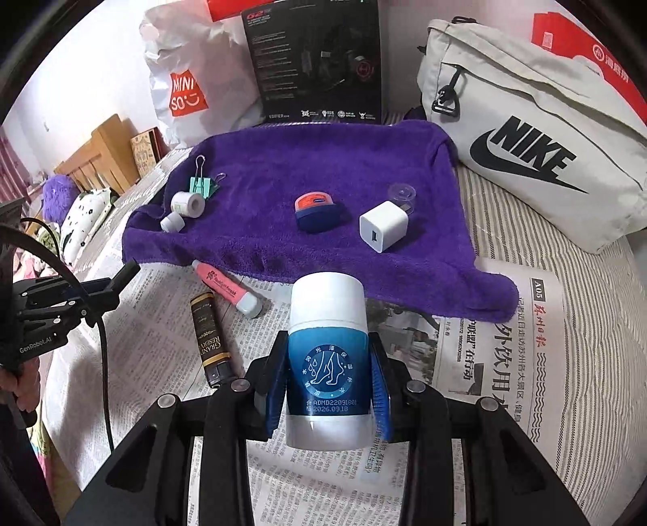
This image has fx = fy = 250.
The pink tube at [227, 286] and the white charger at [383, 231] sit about 12.6 centimeters from each other.
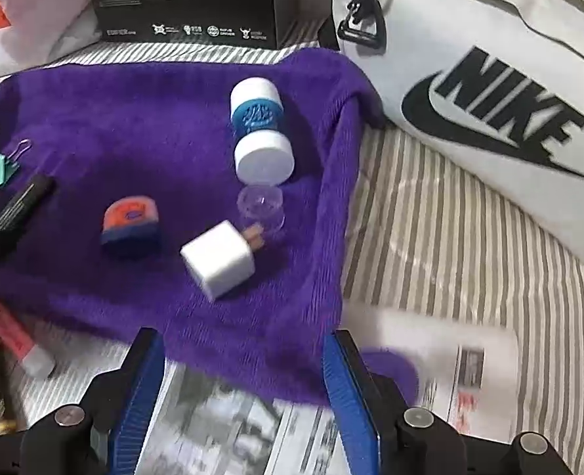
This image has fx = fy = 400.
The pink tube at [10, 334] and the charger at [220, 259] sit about 13.7 centimeters from each other.
